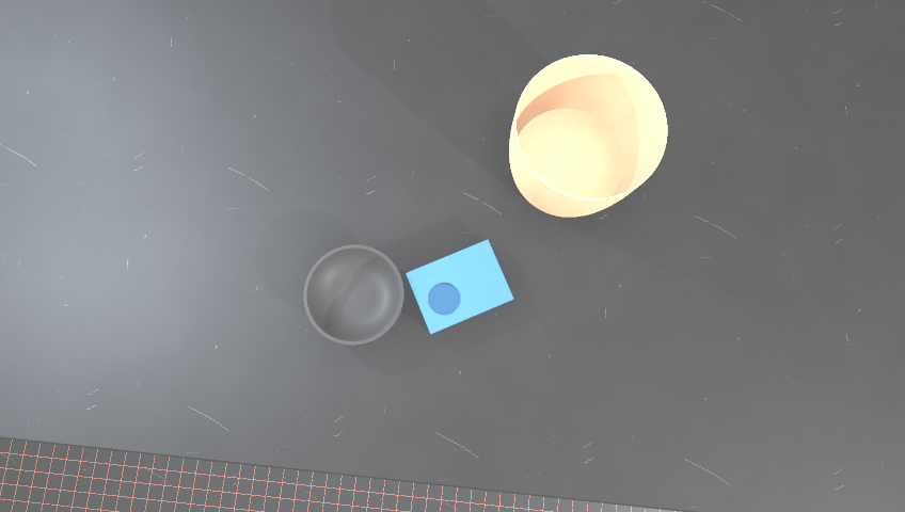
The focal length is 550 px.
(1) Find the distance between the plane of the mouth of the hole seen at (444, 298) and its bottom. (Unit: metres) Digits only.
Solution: 0.018
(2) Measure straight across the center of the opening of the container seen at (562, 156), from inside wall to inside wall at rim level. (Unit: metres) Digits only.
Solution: 0.125
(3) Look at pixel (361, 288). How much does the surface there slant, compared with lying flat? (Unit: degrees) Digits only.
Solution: 0
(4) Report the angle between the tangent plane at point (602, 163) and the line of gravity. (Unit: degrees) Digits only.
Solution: 90
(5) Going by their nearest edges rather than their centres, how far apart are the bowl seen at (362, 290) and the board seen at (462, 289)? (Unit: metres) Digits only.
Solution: 0.007
